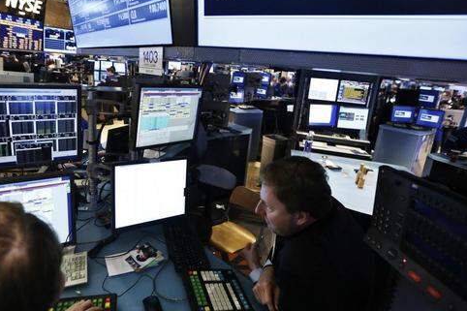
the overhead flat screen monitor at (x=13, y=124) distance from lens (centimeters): 110.3
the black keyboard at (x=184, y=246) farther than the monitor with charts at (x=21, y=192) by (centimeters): 17.1
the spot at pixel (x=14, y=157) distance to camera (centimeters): 113.5
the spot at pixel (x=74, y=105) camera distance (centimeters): 118.6
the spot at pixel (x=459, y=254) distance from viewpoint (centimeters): 60.9
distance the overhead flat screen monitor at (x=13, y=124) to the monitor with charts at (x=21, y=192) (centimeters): 23.9
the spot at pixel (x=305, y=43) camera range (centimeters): 86.4
